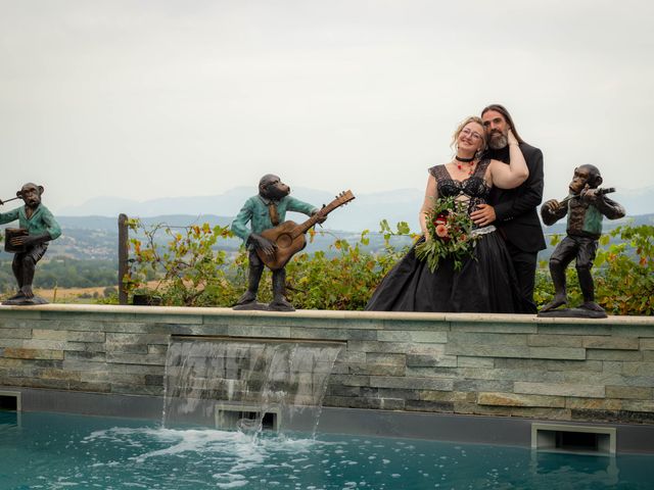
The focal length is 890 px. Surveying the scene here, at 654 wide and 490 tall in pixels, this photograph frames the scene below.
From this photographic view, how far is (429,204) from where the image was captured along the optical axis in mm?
6551

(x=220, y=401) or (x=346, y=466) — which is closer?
(x=346, y=466)

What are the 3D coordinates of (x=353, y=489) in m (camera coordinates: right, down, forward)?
(0.15, 1.36, 4.94)

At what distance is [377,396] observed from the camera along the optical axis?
20.0 feet

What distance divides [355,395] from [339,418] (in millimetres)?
188

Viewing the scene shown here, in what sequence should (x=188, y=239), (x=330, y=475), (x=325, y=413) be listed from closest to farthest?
(x=330, y=475)
(x=325, y=413)
(x=188, y=239)

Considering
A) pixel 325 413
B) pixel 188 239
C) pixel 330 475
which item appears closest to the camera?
pixel 330 475

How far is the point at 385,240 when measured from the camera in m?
8.42

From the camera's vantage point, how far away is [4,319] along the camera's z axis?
7.12 m

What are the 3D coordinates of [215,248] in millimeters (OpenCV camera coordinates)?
(-1119, 36, 8859)

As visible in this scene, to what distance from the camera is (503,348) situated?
5.82m

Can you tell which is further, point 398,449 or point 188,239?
point 188,239

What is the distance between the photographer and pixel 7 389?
7043 millimetres

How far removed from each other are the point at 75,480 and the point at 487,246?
3.17 metres

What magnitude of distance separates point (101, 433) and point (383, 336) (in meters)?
2.09

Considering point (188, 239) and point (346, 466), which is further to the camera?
point (188, 239)

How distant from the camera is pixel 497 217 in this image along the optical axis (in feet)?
21.0

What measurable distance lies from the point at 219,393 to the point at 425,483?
1.92 meters

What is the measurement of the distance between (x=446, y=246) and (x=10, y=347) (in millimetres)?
3561

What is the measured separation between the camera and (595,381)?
564 cm

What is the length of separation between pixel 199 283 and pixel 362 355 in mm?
3015

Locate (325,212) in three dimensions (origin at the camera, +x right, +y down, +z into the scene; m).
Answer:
(-0.01, -0.23, 6.39)

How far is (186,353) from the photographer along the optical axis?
653 centimetres
